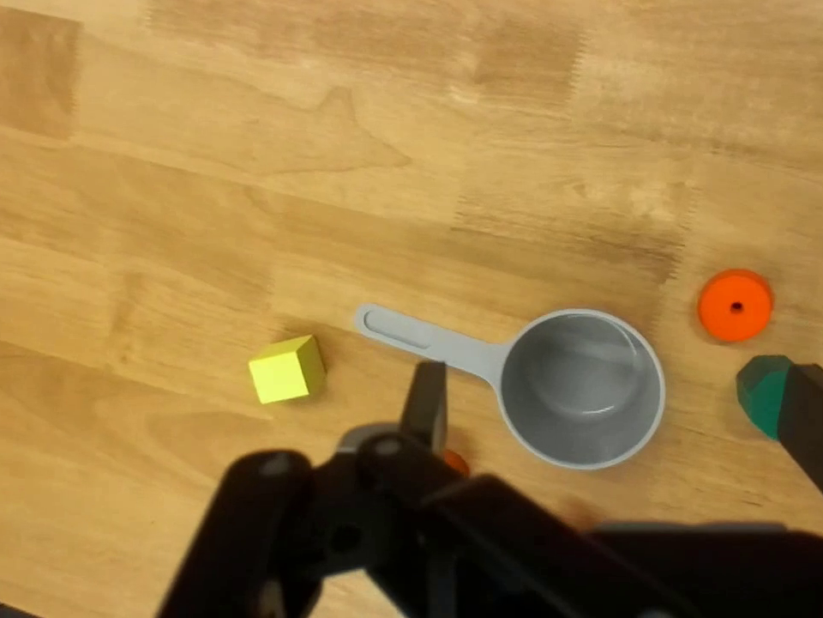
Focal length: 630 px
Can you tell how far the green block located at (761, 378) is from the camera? About 32.9 cm
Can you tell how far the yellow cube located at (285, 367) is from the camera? About 38.6 cm
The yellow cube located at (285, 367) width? About 4.2 cm
